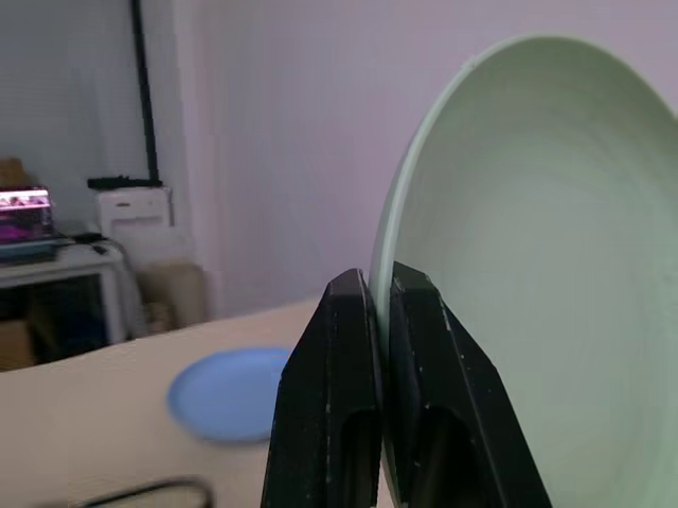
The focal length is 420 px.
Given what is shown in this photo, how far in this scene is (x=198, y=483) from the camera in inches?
14.69

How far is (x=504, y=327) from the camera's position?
12.7 centimetres

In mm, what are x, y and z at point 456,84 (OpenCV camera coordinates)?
(28, -39, 96)

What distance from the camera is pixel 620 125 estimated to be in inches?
5.92

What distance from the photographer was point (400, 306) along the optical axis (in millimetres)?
73

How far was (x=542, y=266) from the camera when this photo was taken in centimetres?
13.9

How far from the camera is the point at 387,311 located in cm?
7.8

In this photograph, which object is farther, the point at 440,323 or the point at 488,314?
the point at 488,314

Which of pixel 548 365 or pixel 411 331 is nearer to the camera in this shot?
pixel 411 331

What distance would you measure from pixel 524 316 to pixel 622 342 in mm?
55

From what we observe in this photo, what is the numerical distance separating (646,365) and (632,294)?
27mm

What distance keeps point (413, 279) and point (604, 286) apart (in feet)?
0.377

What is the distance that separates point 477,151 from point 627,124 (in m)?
0.074

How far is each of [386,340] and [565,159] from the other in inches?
4.42

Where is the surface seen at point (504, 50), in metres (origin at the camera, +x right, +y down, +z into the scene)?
(0.045, -0.054, 0.110)

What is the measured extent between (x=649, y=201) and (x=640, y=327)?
0.162 feet

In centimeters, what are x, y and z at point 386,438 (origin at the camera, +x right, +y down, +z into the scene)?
(0.9, 3.2, 7.2)

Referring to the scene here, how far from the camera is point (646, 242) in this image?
16.3 cm

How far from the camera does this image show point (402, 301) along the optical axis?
0.073 metres

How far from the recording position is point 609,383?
0.150 m

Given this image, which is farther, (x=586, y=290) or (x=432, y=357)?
(x=586, y=290)
